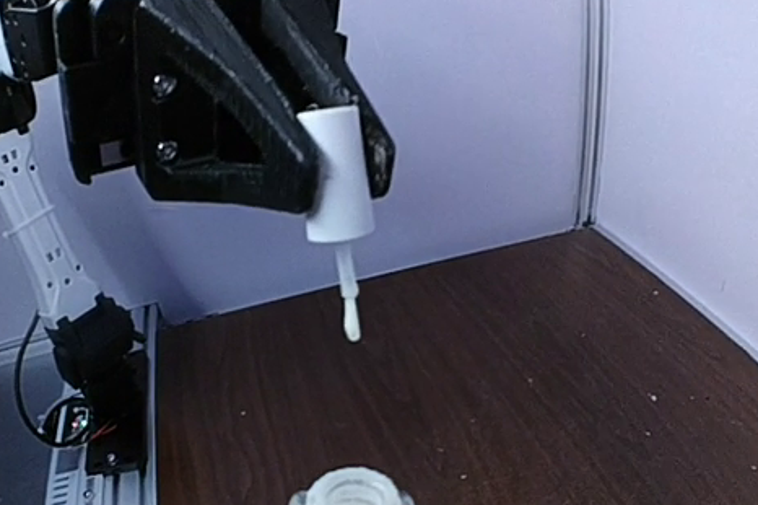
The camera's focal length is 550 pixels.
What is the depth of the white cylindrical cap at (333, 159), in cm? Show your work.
Actual size ≈ 3.1 cm
Endpoints: (329, 107), (341, 242)
Size in pixels = sqrt((341 - 329)^2 + (242 - 107)^2) = 136 px
Depth = focal length * actual size / size in pixels = 550 * 3.1 / 136 = 12.5 cm
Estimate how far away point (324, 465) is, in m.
0.522
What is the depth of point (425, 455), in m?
0.518
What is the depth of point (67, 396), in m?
0.634
